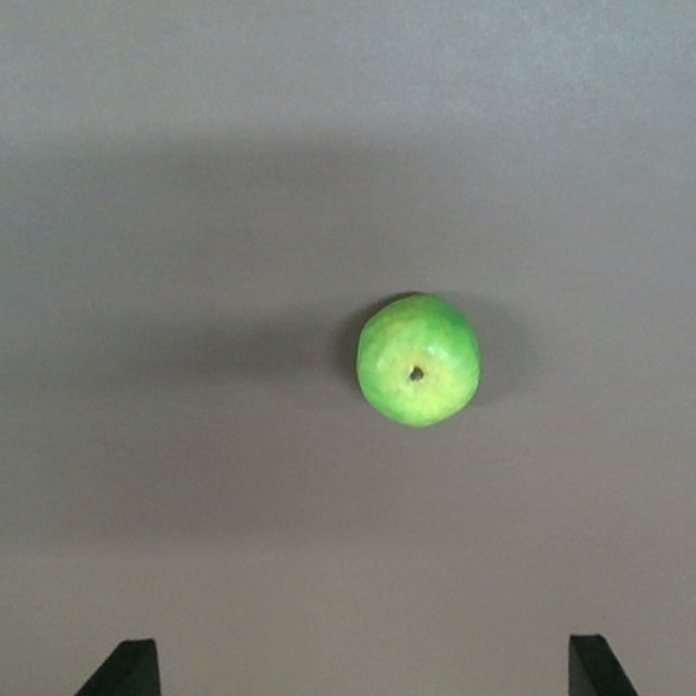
gripper-frame offset to the apple located at 416,360, in inches? Number only. Positive means right and down and forward.
+0.7, -2.1, +9.9
